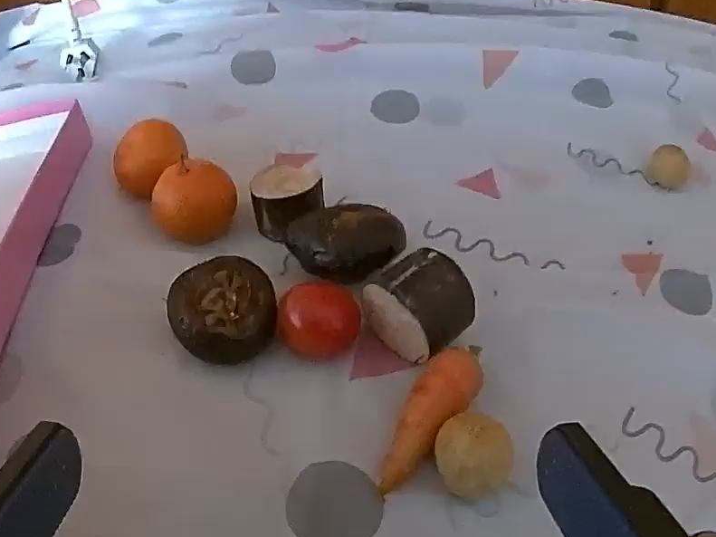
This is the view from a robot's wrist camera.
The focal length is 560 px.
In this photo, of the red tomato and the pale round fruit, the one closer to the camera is the pale round fruit.
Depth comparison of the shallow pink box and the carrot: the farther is the shallow pink box.
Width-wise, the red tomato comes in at 30 mm.
